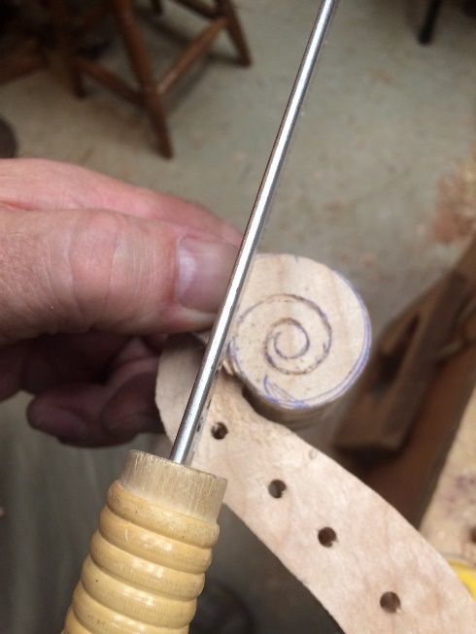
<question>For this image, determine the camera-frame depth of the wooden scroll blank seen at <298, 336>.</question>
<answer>227 mm</answer>
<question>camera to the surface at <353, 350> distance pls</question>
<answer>226 mm</answer>
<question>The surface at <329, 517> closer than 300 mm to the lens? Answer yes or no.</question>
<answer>yes</answer>
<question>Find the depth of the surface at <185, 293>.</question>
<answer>249 mm</answer>
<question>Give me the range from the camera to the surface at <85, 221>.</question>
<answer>242 mm</answer>
